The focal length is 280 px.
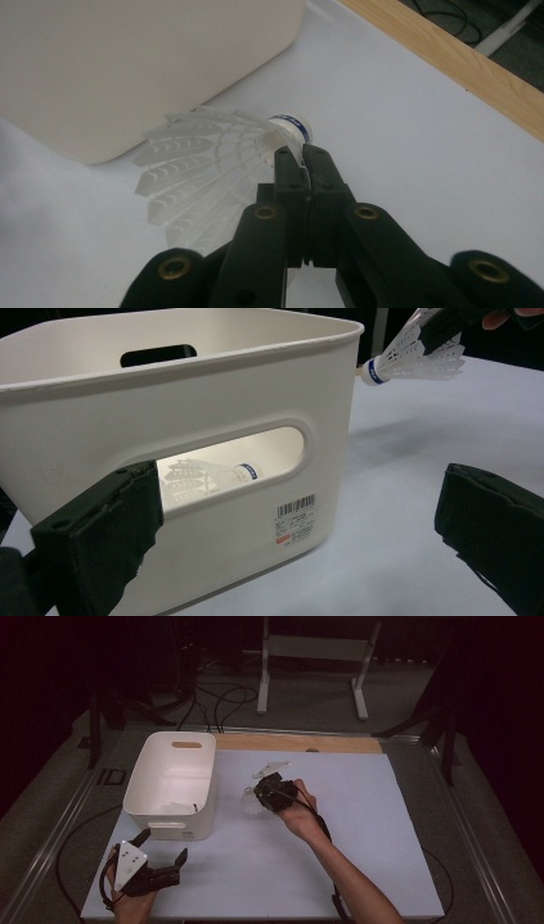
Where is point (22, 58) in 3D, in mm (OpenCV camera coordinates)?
(-105, -40, 116)

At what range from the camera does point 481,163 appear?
9.82 inches

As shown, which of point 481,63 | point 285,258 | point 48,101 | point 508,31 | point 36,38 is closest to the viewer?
point 285,258

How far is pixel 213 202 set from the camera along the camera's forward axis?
155 mm

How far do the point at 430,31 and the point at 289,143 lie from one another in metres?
0.34

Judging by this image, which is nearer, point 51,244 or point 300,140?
point 300,140

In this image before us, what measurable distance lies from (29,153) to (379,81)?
315 millimetres

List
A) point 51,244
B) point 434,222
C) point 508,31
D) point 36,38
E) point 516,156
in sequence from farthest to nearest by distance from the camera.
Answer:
point 508,31
point 516,156
point 434,222
point 51,244
point 36,38

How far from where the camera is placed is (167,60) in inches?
6.79

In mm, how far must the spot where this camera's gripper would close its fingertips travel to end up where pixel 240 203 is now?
54

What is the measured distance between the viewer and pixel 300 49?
0.29 m

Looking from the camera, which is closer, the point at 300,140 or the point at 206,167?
the point at 300,140

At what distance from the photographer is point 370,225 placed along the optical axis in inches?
2.67

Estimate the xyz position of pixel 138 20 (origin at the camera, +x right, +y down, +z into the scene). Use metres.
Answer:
(-0.066, -0.067, 0.138)

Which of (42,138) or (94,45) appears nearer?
(94,45)

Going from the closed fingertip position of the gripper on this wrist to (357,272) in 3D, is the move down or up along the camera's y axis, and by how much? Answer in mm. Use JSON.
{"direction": "down", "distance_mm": 20}

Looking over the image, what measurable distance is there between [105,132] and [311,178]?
0.511ft

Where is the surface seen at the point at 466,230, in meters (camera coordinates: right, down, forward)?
(0.156, 0.061, 0.220)

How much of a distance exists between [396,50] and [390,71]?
0.111 ft

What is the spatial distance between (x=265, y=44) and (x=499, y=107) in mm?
273

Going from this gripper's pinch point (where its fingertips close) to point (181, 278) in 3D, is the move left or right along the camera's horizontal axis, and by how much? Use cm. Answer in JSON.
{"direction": "left", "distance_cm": 2.7}

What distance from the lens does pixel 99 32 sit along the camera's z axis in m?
0.13

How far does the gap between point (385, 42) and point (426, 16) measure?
1352 mm

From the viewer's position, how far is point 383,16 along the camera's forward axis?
363 mm

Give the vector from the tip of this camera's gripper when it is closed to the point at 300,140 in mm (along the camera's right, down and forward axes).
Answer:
(6, -15, 24)

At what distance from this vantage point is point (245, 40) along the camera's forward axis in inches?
8.52

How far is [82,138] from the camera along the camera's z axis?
0.578ft
